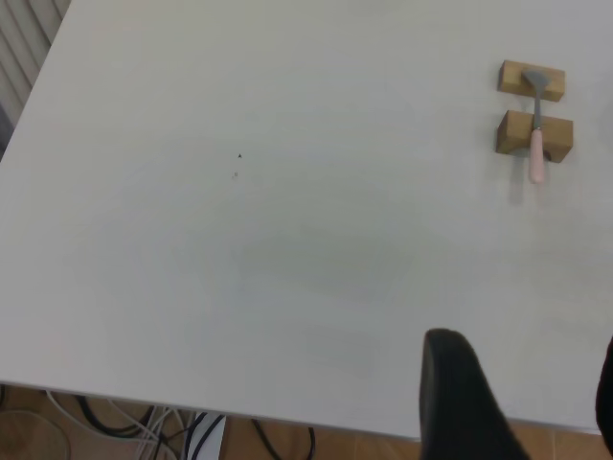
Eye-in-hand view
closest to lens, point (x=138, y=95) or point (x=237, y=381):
point (x=237, y=381)
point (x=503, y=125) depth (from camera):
55.1 cm
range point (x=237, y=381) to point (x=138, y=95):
30.0 cm
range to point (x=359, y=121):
57.3 cm
